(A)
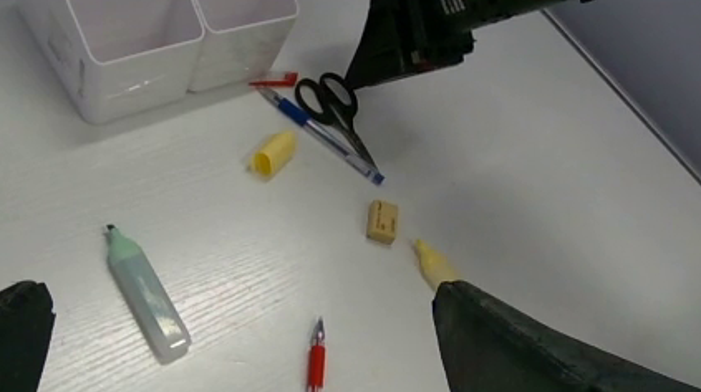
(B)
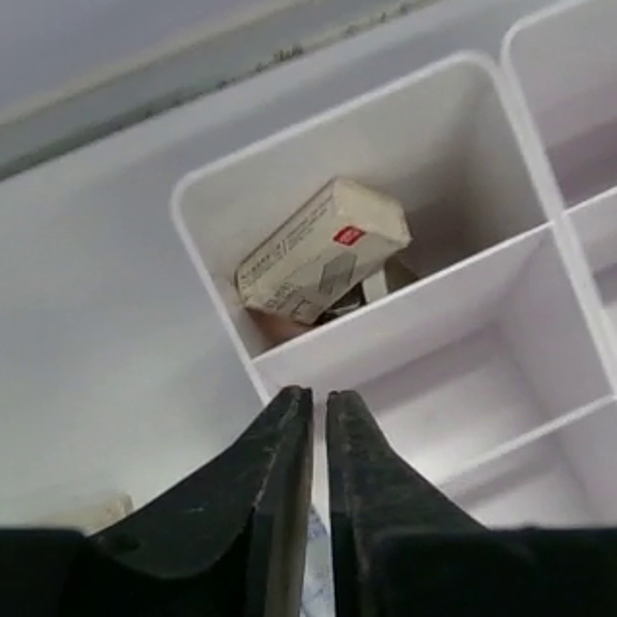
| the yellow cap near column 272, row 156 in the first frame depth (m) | 0.520 |
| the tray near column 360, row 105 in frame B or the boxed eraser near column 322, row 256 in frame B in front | tray |
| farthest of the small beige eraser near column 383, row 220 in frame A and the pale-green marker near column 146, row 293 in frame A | small beige eraser |
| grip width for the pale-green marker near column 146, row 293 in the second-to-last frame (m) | 0.028 |
